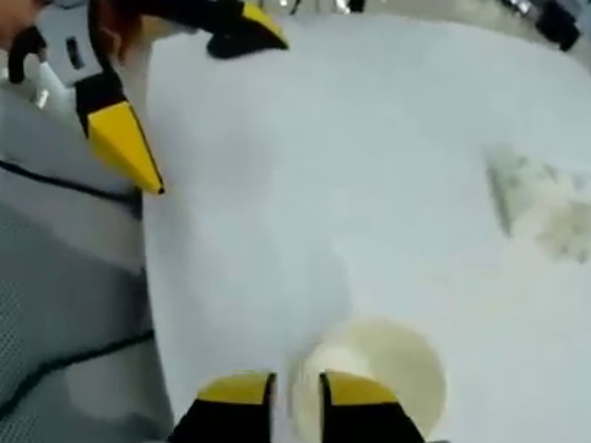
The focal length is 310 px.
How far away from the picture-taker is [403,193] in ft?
0.92

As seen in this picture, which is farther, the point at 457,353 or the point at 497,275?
the point at 497,275

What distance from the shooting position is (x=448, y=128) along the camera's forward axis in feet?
1.07

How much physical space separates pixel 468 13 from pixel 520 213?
3286 millimetres

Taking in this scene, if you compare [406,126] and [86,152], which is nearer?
[86,152]

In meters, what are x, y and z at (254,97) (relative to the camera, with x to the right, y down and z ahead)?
(-0.046, -0.141, 0.328)

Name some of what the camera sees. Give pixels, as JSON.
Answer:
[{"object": "top cup", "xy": [394, 371]}, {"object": "white mesh chair", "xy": [3, 320]}]

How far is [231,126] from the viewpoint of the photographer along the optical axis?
30.7 centimetres

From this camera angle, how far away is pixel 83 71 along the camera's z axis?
0.362 ft

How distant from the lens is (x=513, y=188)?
253 millimetres

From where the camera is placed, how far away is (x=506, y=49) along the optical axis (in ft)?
1.53

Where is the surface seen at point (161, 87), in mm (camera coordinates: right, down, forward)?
(-168, -172, 337)

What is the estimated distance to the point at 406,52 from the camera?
1.297ft

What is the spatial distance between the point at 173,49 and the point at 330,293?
15.73 inches

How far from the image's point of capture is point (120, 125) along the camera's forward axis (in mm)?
119

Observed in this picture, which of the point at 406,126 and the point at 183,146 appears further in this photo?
the point at 406,126

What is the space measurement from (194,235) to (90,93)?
0.519ft

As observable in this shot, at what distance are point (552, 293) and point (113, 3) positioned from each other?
0.47m
